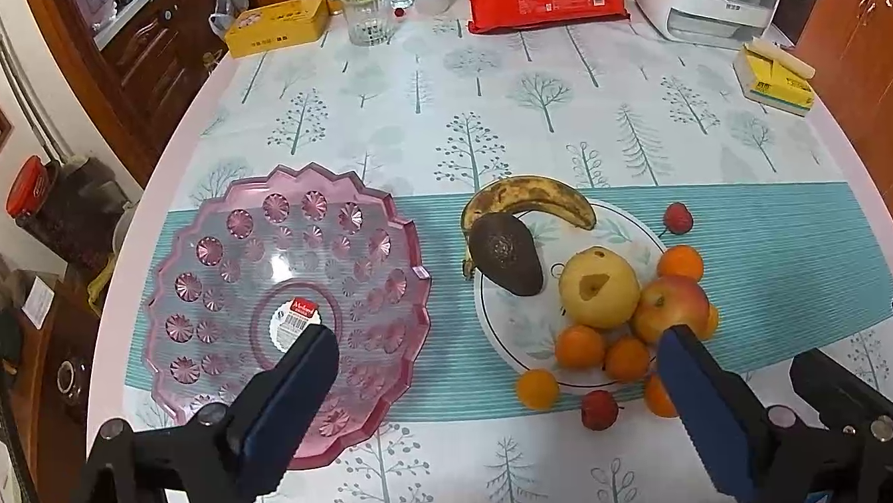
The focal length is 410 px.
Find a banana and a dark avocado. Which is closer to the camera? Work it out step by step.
Banana: pixel (537, 195), depth ≈ 40.6 cm
Dark avocado: pixel (507, 255), depth ≈ 34.5 cm
Compare the depths: 34.5 < 40.6
Closer: dark avocado
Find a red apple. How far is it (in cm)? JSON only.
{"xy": [673, 308], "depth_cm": 30.7}
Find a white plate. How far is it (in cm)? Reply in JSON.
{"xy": [530, 338], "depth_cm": 35.0}
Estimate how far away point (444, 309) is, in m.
0.362
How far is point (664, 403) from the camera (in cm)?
28.4
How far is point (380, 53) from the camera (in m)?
0.588
